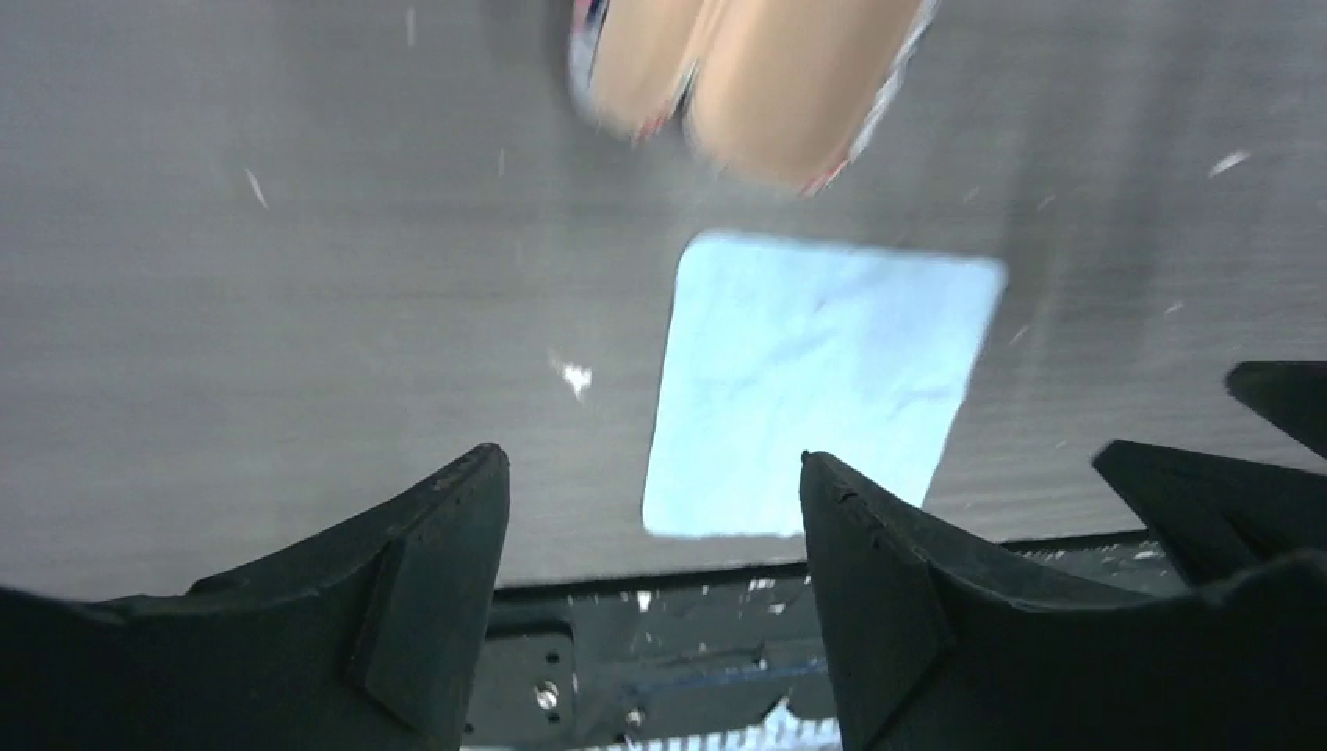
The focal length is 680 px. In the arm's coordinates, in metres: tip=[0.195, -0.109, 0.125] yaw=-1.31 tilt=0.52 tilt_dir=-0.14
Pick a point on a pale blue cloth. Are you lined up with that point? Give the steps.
Pale blue cloth: pixel (827, 332)
Spot straight below the gripper: (589, 312)
Error right in the image ≈ 0.094 m
Error up in the image ≈ -0.015 m
Image right, in the arm's axes = (cos(yaw), sin(yaw)) = (cos(-1.31), sin(-1.31)) = (0.258, -0.966)
Image up, in the arm's axes = (-sin(yaw), cos(yaw)) = (0.966, 0.258)
Move = error right × image right + error up × image up = 0.094 × (0.258, -0.966) + (-0.015) × (0.966, 0.258) = (0.010, -0.095) m
Target = tip + move = (0.195, -0.109) + (0.010, -0.095) = (0.205, -0.204) m
Distance to move = √(0.010² + (-0.095)²) = 0.096 m
Lined up (within 0.02 m)? 0.096 ≥ 0.02, so no
